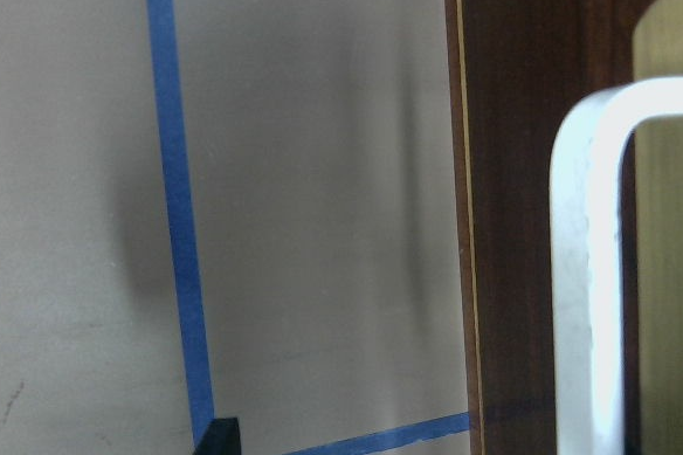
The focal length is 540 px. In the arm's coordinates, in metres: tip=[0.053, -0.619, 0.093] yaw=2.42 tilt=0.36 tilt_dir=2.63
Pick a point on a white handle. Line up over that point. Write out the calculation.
White handle: at (594, 131)
Going straight down, the gripper lands at: (316, 350)
Gap right in the image ≈ 0.027 m
Gap up in the image ≈ 0.080 m
Image right, in the arm's axes = (cos(yaw), sin(yaw)) = (cos(2.42), sin(2.42)) = (-0.751, 0.661)
Image up, in the arm's axes = (-sin(yaw), cos(yaw)) = (-0.661, -0.751)
Move = gap right × image right + gap up × image up = 0.027 × (-0.751, 0.661) + 0.080 × (-0.661, -0.751) = (-0.073, -0.042) m
Target = tip + move = (0.053, -0.619) + (-0.073, -0.042) = (-0.020, -0.661) m
Distance to move = √((-0.073)² + (-0.042)²) = 0.084 m
Lined up to begin with (within 0.02 m)? 0.084 ≥ 0.02, so no
